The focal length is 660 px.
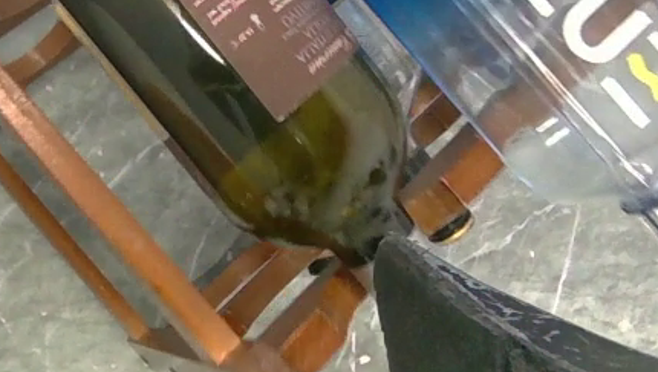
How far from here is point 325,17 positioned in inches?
8.14

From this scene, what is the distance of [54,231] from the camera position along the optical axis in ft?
1.313

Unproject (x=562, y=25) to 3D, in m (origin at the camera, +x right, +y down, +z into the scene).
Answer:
(0.075, -0.053, 0.232)

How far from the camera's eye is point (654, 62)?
24.0 cm

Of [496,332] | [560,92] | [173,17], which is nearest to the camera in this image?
[496,332]

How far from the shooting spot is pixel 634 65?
0.238 meters

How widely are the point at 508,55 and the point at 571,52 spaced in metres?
0.019

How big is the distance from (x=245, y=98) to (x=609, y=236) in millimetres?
513

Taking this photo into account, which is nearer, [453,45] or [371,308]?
[453,45]

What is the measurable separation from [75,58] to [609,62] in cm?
36.4

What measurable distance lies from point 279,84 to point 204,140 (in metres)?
0.030

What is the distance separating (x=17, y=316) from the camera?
1.369 ft

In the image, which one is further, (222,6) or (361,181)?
(361,181)

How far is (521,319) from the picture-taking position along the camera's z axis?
10.3 cm

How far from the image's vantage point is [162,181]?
475mm

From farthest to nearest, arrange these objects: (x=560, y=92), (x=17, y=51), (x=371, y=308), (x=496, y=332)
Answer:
(x=371, y=308)
(x=17, y=51)
(x=560, y=92)
(x=496, y=332)

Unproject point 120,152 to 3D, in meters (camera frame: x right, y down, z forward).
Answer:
(-0.153, -0.024, 0.466)

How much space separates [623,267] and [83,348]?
1.516 ft

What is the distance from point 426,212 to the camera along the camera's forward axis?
10.39 inches

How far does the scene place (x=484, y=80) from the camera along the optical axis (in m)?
0.251

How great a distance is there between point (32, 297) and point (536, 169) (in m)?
0.329

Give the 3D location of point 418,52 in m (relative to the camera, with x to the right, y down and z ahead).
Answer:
(0.034, -0.052, 0.266)
